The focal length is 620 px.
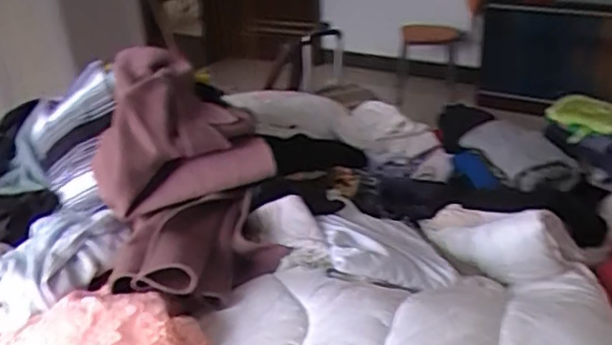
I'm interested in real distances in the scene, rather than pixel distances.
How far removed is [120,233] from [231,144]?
0.906ft

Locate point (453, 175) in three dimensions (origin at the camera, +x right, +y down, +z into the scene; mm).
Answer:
(391, 9, 1641)

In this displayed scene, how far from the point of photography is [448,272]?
43.58 inches

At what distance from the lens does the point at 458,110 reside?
66.44 inches

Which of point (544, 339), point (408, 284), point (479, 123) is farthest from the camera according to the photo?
point (479, 123)

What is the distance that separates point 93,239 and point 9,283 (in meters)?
0.160

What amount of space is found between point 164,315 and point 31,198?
550mm

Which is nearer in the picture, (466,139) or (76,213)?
(76,213)

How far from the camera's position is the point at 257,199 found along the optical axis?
4.117 feet

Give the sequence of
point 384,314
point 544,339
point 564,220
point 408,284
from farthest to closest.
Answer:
point 564,220, point 408,284, point 384,314, point 544,339

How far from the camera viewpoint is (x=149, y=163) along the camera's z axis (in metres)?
1.171

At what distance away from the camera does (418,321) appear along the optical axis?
0.837m

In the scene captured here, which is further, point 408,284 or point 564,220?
point 564,220

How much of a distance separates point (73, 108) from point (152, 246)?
45.9 cm

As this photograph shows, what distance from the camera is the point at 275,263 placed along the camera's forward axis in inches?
42.67

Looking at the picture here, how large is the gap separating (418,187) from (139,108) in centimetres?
68.5

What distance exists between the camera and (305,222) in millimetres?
1169

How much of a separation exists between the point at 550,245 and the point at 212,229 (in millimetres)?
626

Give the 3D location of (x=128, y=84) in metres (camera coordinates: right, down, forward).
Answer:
(-0.380, -0.189, 1.321)

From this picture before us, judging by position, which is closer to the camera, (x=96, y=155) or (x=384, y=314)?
(x=384, y=314)

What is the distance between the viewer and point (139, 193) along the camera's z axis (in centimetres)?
117.5

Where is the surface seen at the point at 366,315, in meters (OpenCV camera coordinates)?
(0.087, 0.207, 0.889)

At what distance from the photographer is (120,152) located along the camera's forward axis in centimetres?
119.7
